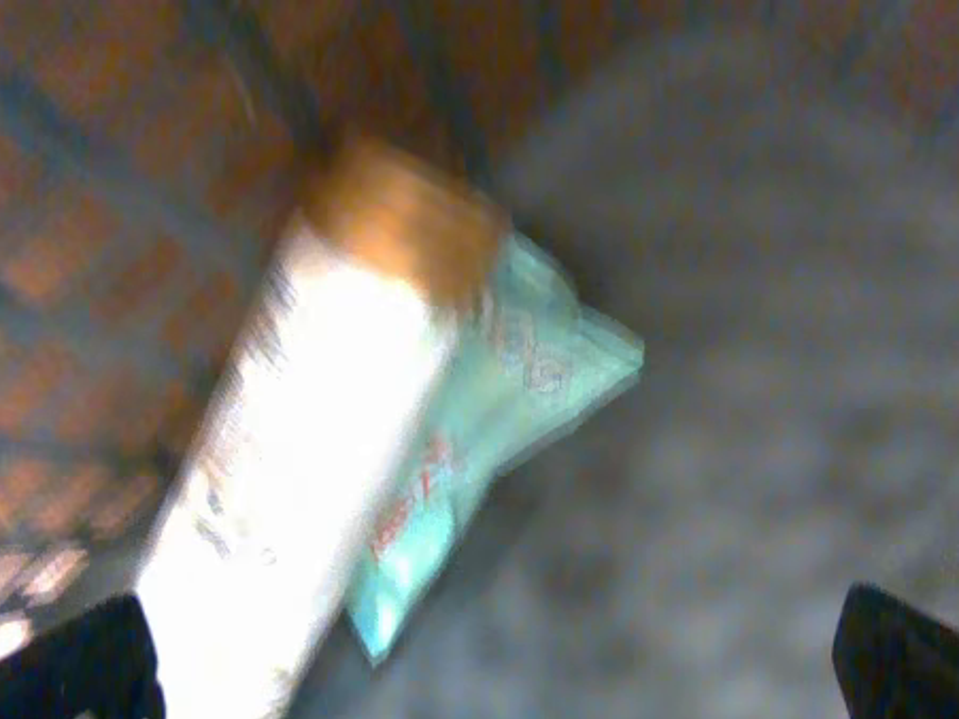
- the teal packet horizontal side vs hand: right
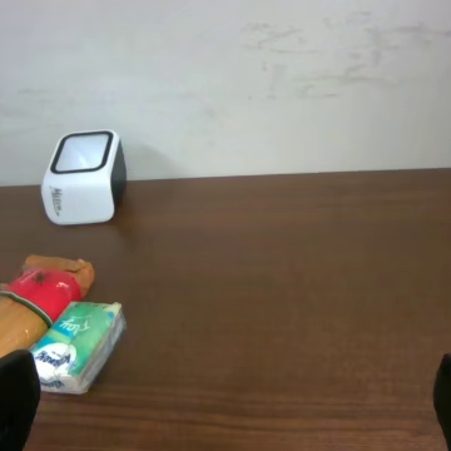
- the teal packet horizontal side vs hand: left
